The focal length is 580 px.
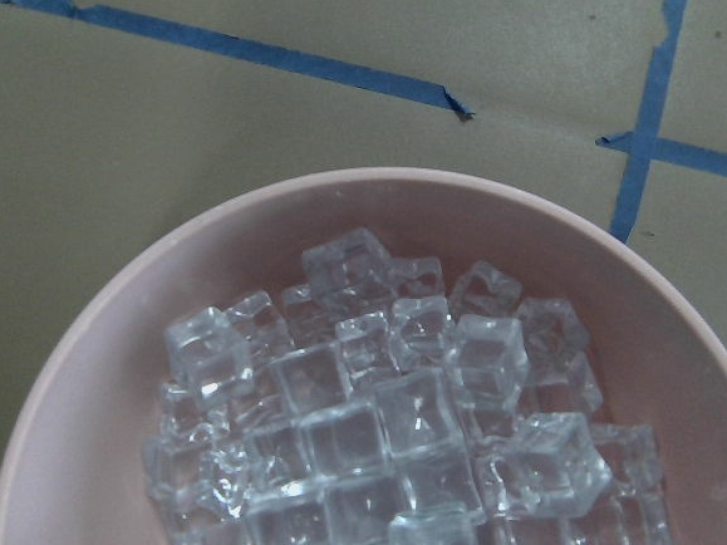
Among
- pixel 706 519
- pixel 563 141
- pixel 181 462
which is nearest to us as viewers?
pixel 706 519

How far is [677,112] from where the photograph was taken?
0.26m

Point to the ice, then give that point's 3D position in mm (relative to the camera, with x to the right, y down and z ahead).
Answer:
(376,447), at (4, 55, 180)

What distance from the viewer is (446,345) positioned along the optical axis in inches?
7.29

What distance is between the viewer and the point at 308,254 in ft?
0.62

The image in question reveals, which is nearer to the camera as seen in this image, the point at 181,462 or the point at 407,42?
the point at 181,462

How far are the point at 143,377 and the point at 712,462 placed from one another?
0.17 m

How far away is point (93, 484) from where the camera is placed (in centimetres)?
17.8

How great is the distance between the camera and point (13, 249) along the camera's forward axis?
0.866ft

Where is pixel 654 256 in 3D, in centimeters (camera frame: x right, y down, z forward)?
(12.5, -0.7, 24.8)

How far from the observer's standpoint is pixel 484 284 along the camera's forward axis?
196 millimetres

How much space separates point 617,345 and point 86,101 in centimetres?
24.9

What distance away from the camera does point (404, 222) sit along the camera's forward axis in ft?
0.59

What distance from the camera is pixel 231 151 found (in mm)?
264

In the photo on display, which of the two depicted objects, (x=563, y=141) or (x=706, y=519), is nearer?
(x=706, y=519)

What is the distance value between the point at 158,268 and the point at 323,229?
50 mm

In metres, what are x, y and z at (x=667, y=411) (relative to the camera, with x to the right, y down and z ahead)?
(0.091, 0.041, 0.172)

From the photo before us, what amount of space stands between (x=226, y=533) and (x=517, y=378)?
0.11 metres
